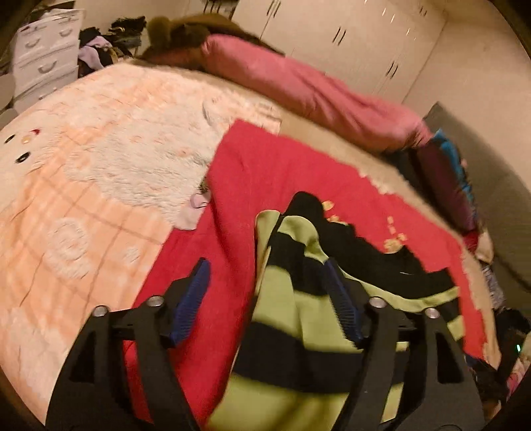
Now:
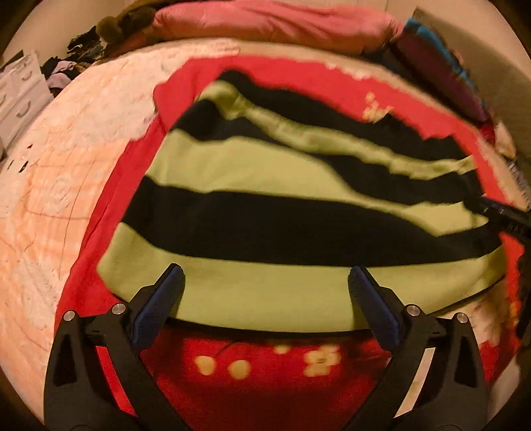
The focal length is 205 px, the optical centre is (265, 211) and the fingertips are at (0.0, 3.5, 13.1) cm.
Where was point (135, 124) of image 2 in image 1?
[177, 198]
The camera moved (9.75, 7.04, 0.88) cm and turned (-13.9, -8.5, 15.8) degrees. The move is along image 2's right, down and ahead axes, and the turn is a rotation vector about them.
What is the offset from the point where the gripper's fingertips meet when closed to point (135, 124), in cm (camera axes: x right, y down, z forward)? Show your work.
Match in image 1: (177, 198)
Lens distortion: too large to triangulate
Depth by eye ≈ 21.5 cm
Right of the camera ≈ -17.3 cm
Down from the camera ≈ -11.5 cm
From the fingertips = (right, down, depth) − fingertips = (-17.3, -11.5, 21.5) − (0.0, 3.5, 13.1) = (-17.3, -15.0, 8.4) cm
Is that point where the fingertips would close? no
